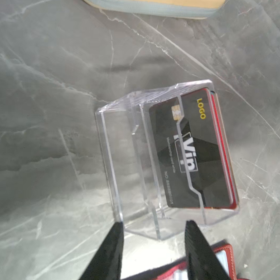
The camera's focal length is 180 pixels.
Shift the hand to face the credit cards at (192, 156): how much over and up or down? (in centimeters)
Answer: right 3.0 cm and up 0.3 cm
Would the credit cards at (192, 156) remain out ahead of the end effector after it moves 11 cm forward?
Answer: no
